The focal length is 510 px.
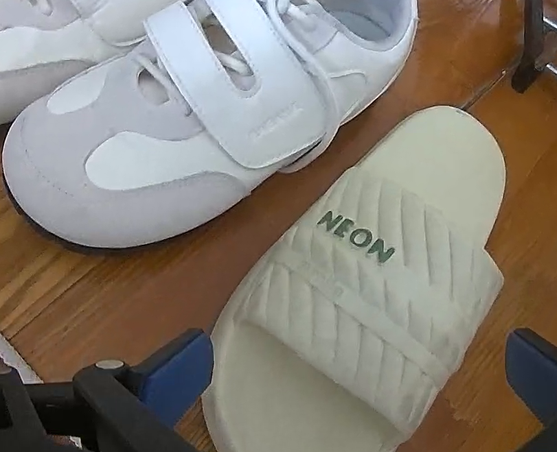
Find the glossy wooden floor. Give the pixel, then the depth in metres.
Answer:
(90, 300), 0.240 metres

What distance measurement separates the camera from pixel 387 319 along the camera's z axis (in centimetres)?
20.1

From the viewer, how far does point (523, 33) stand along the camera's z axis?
0.430 metres

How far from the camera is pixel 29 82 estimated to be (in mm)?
235

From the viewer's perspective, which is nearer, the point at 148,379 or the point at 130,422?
the point at 130,422

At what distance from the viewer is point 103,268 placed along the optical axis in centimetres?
24.8

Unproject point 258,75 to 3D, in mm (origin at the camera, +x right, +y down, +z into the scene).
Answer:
(-10, -68, 226)

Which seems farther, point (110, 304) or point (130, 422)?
point (110, 304)

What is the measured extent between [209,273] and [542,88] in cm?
33.3

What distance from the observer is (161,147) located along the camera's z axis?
225 millimetres

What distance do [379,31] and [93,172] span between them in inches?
6.85

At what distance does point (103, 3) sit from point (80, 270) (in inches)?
5.33

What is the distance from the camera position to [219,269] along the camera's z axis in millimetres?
263

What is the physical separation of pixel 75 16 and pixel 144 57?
5.4cm

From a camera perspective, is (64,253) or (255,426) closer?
(255,426)

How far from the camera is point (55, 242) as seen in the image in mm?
245

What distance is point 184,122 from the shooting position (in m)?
0.227

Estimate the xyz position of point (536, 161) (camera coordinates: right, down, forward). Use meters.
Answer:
(0.196, -0.050, 0.356)
